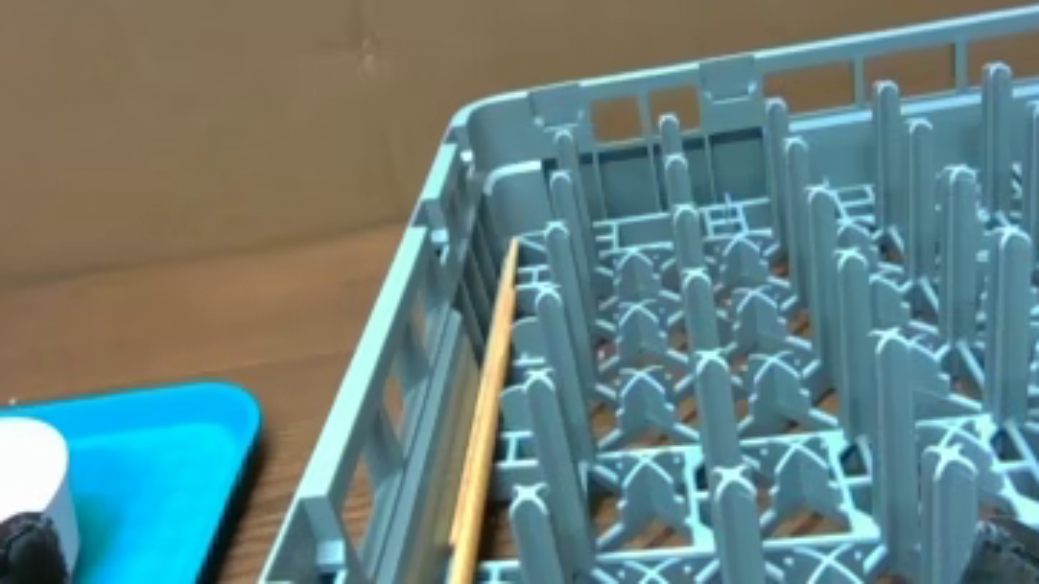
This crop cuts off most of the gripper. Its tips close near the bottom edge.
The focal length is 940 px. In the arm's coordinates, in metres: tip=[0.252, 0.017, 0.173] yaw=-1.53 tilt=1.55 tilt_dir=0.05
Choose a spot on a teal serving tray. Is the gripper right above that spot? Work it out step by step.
Teal serving tray: pixel (148, 487)
Spot straight below the gripper: below the picture
Offset right in the picture ≈ -0.209 m
Offset up in the picture ≈ 0.259 m
Picture right, in the arm's axes = (cos(yaw), sin(yaw)) = (cos(-1.53), sin(-1.53)) = (0.041, -0.999)
Picture up, in the arm's axes = (-sin(yaw), cos(yaw)) = (0.999, 0.041)
Move = offset right · picture right + offset up · picture up = -0.209 · (0.041, -0.999) + 0.259 · (0.999, 0.041) = (0.250, 0.219) m
Target = tip + move = (0.252, 0.017) + (0.250, 0.219) = (0.502, 0.236) m
Distance to move = √(0.250² + 0.219²) = 0.332 m
Lined up (within 0.02 m)? 0.332 ≥ 0.02, so no
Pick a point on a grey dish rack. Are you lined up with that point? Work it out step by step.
Grey dish rack: pixel (893, 432)
Spot straight below the gripper: below the picture
Offset right in the picture ≈ 0.094 m
Offset up in the picture ≈ 0.161 m
Picture right, in the arm's axes = (cos(yaw), sin(yaw)) = (cos(-1.53), sin(-1.53)) = (0.041, -0.999)
Picture up, in the arm's axes = (-sin(yaw), cos(yaw)) = (0.999, 0.041)
Move = offset right · picture right + offset up · picture up = 0.094 · (0.041, -0.999) + 0.161 · (0.999, 0.041) = (0.165, -0.087) m
Target = tip + move = (0.252, 0.017) + (0.165, -0.087) = (0.417, -0.070) m
Distance to move = √(0.165² + (-0.087)²) = 0.187 m
Lined up (within 0.02 m)? 0.187 ≥ 0.02, so no
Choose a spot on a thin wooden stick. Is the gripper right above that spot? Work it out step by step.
Thin wooden stick: pixel (476, 461)
Spot straight below the gripper: below the picture
Offset right in the picture ≈ -0.047 m
Offset up in the picture ≈ 0.212 m
Picture right, in the arm's axes = (cos(yaw), sin(yaw)) = (cos(-1.53), sin(-1.53)) = (0.041, -0.999)
Picture up, in the arm's axes = (-sin(yaw), cos(yaw)) = (0.999, 0.041)
Move = offset right · picture right + offset up · picture up = -0.047 · (0.041, -0.999) + 0.212 · (0.999, 0.041) = (0.210, 0.056) m
Target = tip + move = (0.252, 0.017) + (0.210, 0.056) = (0.462, 0.073) m
Distance to move = √(0.210² + 0.056²) = 0.217 m
Lined up (within 0.02 m)? 0.217 ≥ 0.02, so no
